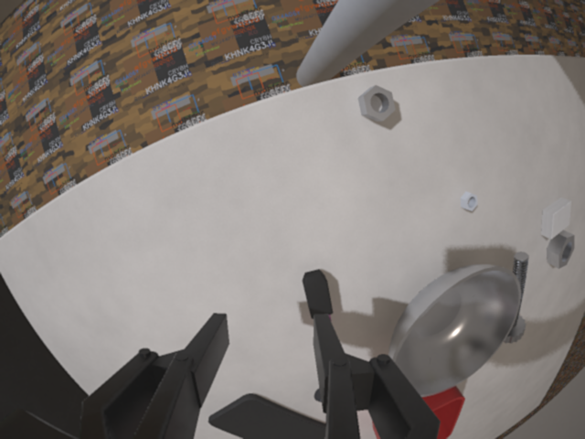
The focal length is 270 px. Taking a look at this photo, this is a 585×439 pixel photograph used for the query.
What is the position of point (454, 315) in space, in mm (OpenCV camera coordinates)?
(151, 89, 213)

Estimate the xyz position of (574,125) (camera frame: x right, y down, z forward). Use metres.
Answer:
(0.318, -0.106, 0.176)

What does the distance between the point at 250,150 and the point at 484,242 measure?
207mm

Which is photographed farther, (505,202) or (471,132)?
(505,202)

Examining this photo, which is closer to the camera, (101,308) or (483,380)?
(101,308)

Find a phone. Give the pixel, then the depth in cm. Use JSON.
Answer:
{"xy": [265, 421], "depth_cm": 22.4}

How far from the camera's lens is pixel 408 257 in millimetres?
191

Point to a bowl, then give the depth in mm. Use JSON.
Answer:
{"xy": [455, 326], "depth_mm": 217}

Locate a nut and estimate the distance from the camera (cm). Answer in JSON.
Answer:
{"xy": [384, 100], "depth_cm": 15.1}

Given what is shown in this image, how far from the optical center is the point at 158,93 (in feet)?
2.355

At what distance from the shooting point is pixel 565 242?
19.3cm

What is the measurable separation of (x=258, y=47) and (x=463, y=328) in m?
0.847

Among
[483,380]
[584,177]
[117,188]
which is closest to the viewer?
[117,188]

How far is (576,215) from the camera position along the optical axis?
0.212 m

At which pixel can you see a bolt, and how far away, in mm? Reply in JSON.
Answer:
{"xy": [521, 274], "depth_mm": 186}

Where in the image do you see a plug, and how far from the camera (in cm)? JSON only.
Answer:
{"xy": [317, 293], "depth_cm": 17.7}

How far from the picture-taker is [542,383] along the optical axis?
0.354 metres

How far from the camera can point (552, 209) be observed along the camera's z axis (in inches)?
7.45

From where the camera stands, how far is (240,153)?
6.17 inches

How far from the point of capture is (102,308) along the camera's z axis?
0.581 feet

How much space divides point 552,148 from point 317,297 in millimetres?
275

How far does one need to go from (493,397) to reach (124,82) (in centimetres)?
121.4
